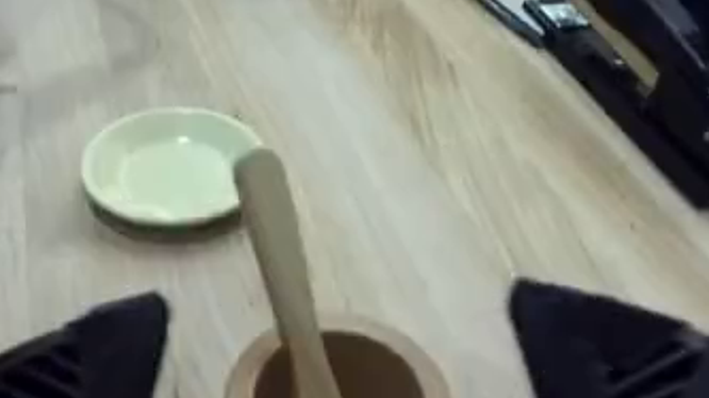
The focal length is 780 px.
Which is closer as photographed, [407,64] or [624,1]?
[624,1]

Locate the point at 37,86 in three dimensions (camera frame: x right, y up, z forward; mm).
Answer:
(-158, 56, 385)

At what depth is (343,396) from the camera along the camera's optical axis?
0.219m

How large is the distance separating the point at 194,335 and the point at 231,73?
176 mm

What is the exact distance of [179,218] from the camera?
11.99 inches

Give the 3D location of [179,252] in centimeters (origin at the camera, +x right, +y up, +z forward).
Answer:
(-7.0, -2.1, 30.8)

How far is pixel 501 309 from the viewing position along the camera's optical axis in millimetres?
301

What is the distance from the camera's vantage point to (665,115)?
38.5 centimetres

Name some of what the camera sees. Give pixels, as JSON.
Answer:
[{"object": "wooden spoon", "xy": [279, 286]}]

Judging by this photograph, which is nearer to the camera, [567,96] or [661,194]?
[661,194]

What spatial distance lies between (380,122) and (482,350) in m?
0.144

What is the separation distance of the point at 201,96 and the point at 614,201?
0.205 metres

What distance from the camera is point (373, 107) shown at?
1.305 feet

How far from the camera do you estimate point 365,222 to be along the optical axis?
332 millimetres

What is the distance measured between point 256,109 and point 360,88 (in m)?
0.058

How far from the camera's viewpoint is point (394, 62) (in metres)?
0.435

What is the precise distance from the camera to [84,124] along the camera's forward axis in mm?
366

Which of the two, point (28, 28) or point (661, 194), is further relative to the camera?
point (28, 28)
